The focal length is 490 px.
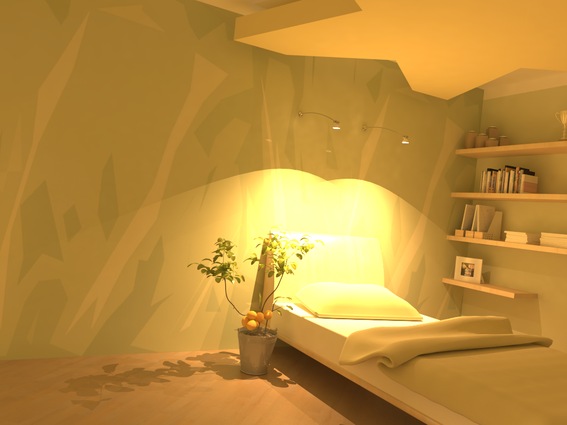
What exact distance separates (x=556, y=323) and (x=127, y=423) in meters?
3.33

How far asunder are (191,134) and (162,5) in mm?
852

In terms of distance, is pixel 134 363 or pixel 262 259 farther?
pixel 262 259

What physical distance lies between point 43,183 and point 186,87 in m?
1.10

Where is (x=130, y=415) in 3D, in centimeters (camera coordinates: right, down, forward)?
(-72, 96, 232)

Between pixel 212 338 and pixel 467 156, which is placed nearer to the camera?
pixel 212 338

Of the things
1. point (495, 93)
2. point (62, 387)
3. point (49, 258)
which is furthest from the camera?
point (495, 93)

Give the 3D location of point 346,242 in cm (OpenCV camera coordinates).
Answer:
(50, 24, 392)

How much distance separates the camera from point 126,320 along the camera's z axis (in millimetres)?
3206

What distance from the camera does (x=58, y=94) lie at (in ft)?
9.68

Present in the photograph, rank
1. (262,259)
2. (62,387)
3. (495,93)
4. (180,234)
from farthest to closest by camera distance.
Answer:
(495,93) → (262,259) → (180,234) → (62,387)

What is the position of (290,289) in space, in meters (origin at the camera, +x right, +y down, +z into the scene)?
(0.05, 0.56, 3.56)

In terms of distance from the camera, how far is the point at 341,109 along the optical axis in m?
3.94

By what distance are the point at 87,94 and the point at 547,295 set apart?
376 centimetres

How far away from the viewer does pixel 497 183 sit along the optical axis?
4.22 m

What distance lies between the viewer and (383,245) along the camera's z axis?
4.22 m

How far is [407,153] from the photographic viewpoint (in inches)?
169

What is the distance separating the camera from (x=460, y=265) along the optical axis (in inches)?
176

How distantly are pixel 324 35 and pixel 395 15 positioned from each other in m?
0.53

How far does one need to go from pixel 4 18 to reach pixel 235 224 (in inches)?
74.0

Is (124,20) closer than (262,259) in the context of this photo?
Yes

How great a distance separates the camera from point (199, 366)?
3.13 meters

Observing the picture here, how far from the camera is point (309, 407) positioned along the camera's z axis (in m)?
2.65
